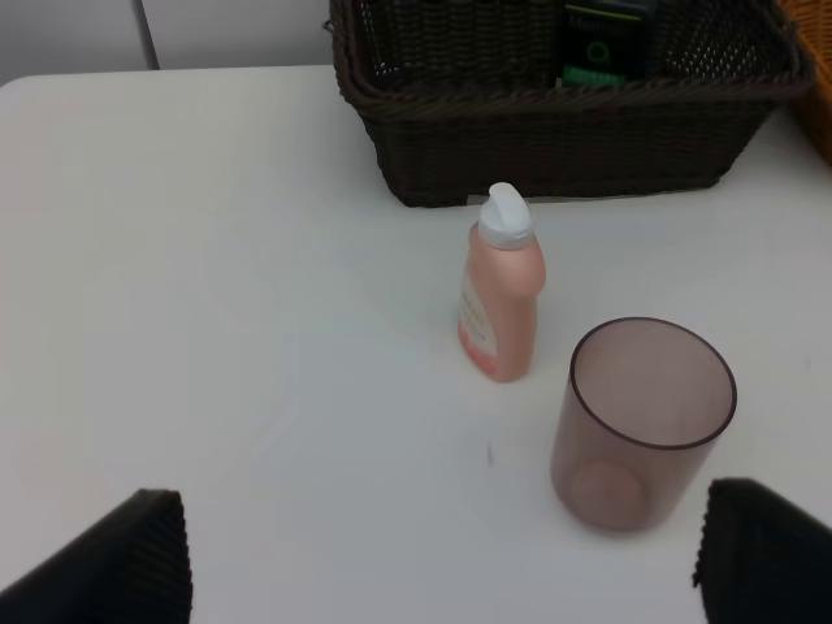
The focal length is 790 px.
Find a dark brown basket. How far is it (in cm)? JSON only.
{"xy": [559, 130], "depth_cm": 50.0}
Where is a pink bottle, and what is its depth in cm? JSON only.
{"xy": [501, 306], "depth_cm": 41.9}
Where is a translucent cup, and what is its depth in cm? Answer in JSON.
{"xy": [640, 421], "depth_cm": 40.5}
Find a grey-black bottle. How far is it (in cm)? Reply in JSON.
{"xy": [605, 44], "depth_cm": 52.7}
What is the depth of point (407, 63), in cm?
65.8
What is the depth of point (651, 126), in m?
0.503
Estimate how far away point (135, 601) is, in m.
0.095
